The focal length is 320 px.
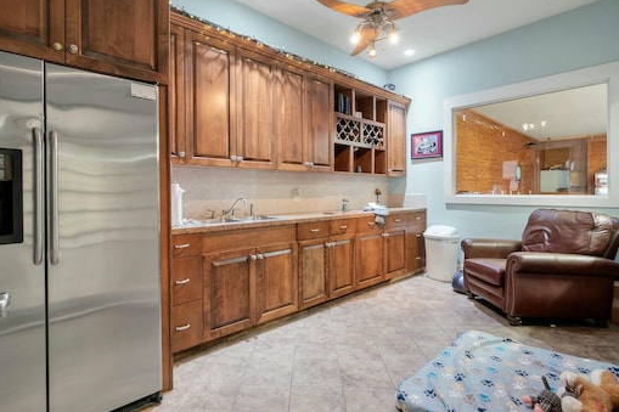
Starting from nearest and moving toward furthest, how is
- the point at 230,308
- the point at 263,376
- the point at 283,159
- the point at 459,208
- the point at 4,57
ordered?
the point at 4,57
the point at 263,376
the point at 230,308
the point at 283,159
the point at 459,208

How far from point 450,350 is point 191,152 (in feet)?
7.70

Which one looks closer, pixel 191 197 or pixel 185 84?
pixel 185 84

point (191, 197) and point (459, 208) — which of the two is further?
point (459, 208)

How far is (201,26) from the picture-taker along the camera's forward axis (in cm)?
245

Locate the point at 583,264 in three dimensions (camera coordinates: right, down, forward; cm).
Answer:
(223, 47, 282)

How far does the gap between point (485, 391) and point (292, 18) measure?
12.2 feet

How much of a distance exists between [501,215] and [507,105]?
142 centimetres

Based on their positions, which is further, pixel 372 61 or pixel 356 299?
pixel 372 61

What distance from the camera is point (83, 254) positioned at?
1506 millimetres

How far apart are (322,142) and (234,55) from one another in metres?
1.34

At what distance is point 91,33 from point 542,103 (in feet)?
15.4

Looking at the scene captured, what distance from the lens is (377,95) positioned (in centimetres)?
434

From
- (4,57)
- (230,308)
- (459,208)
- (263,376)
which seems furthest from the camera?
(459,208)

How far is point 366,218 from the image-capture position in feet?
12.1

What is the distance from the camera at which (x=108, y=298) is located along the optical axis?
1.59 metres

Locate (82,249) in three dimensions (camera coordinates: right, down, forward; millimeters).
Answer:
(-1113, 213, 1502)

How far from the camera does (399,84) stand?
4.98 metres

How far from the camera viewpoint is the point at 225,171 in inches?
122

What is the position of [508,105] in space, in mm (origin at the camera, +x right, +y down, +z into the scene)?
(2515, -1289, 4245)

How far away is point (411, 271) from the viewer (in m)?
4.40

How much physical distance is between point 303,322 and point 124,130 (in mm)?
2162

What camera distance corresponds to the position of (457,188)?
458 centimetres
